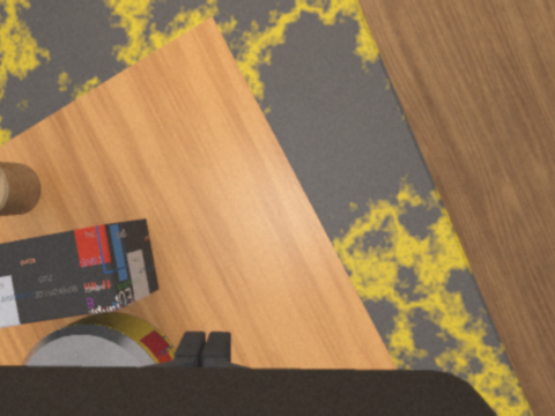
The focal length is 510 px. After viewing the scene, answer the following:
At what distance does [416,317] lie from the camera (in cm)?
25.9

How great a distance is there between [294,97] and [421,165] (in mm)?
73

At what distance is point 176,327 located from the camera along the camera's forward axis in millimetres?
278

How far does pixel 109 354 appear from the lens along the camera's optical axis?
0.808 ft

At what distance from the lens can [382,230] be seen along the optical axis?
10.22 inches

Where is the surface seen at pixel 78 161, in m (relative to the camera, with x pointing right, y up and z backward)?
(-0.110, 0.026, -0.283)

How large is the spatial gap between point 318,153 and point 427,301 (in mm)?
92

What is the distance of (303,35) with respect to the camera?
262 mm

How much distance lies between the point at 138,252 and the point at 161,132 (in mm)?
65

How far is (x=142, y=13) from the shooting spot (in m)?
0.28

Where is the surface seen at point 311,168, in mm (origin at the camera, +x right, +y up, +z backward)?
(18, 20, -264)

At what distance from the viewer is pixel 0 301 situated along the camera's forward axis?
0.785ft

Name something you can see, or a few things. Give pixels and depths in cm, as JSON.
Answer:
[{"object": "box", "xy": [61, 274], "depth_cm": 23.4}]

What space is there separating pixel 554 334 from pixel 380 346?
2.527 feet

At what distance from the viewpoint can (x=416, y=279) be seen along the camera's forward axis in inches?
10.16
